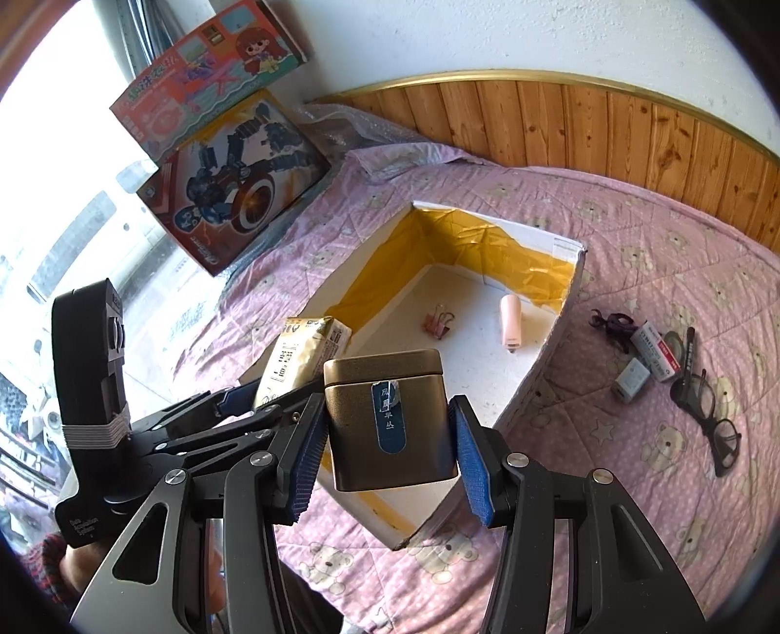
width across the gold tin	4 centimetres
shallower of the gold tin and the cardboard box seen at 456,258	The gold tin
